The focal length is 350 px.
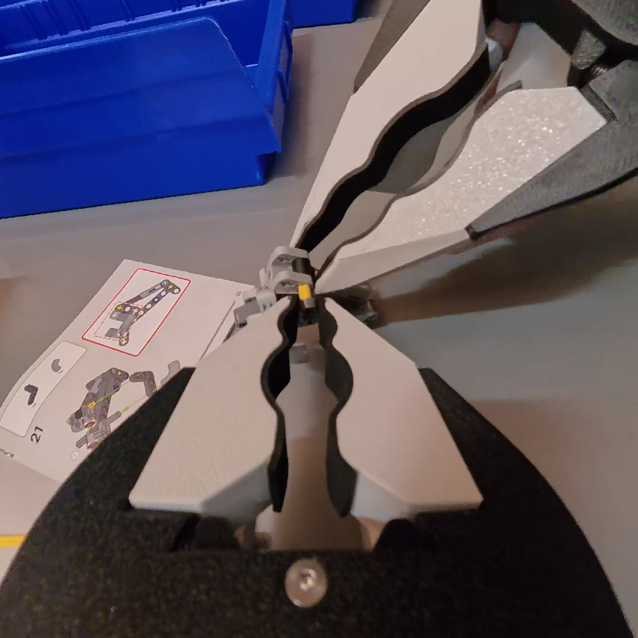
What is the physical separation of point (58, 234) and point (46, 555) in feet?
0.951

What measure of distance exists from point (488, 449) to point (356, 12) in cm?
56.2

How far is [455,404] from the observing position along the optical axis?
0.085m

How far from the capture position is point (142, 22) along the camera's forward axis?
0.341m

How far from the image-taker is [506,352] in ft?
0.567

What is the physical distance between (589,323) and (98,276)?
0.292m

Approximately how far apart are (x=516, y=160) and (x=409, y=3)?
6.3 cm

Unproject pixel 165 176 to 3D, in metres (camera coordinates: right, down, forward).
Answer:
(-0.112, -0.101, 0.261)

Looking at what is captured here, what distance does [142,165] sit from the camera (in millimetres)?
251

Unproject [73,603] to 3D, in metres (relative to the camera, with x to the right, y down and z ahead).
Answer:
(-0.035, 0.041, 0.047)

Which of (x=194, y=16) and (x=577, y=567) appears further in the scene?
(x=194, y=16)

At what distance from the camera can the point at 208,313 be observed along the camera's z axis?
0.209 meters

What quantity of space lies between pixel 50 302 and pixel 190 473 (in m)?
0.233

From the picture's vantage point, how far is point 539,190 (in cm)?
10.4

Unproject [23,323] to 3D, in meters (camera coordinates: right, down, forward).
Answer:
(-0.195, 0.004, 0.227)

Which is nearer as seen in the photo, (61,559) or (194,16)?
(61,559)

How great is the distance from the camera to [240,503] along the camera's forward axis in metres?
0.064

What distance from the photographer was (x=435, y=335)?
0.183 m

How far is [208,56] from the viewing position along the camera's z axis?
7.51 inches

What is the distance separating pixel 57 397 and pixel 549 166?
0.238 meters
